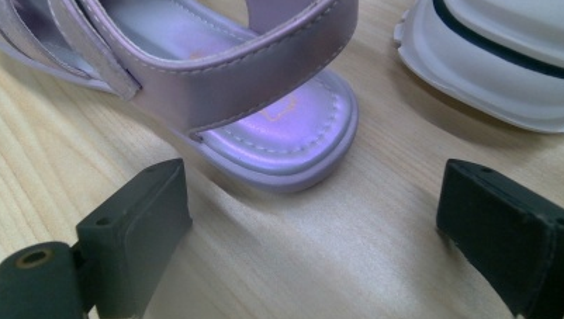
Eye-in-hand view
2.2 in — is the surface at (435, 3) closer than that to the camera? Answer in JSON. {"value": false}
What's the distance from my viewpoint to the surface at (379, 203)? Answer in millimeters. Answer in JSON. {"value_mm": 103}
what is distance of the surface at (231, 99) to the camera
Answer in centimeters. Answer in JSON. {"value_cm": 6.6}
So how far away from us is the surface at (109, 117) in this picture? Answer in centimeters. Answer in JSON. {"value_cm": 12.1}
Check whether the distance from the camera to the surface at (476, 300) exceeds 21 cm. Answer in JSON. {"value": false}
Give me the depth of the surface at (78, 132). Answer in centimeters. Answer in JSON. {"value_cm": 11.8}
